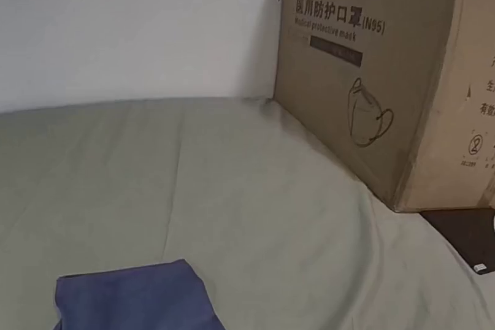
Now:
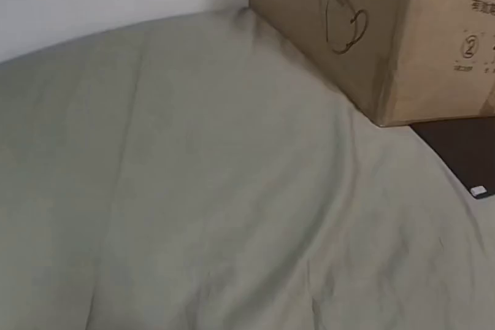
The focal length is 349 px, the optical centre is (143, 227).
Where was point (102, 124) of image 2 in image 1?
[147, 180]
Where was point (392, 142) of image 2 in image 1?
[407, 225]
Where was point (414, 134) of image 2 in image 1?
[424, 220]
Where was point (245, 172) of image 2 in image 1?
[286, 239]
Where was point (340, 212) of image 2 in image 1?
[370, 280]
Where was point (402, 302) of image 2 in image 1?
out of view
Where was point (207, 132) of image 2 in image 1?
[248, 202]
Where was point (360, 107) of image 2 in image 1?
[377, 194]
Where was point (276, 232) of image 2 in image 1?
[319, 292]
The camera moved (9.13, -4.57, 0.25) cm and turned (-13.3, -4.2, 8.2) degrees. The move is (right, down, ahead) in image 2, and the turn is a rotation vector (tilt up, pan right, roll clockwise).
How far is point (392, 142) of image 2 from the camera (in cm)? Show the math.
In image 1: (407, 225)
Lens distortion: too large to triangulate
Depth: about 40.6 cm
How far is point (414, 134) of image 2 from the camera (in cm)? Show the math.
In image 1: (424, 220)
Lens distortion: too large to triangulate
Depth: about 40.9 cm
